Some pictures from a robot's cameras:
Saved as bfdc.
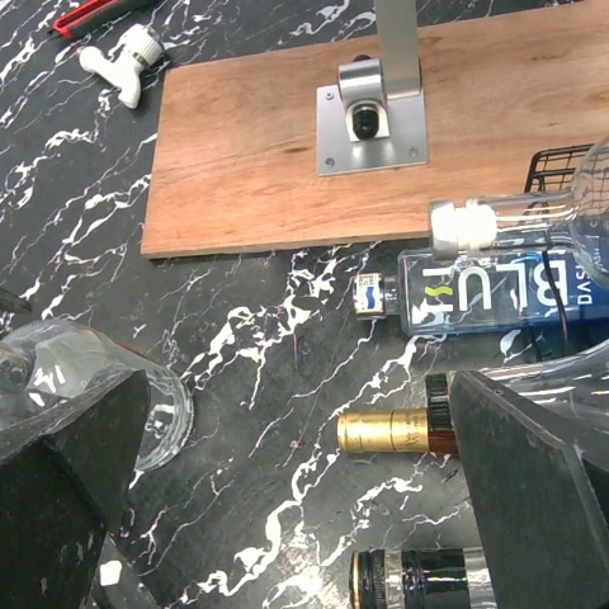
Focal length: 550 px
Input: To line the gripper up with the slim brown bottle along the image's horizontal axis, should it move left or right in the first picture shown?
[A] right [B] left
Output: [A]
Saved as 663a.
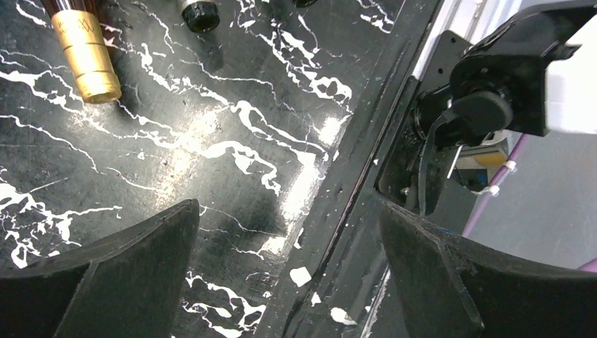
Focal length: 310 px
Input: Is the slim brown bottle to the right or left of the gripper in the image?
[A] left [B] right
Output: [A]
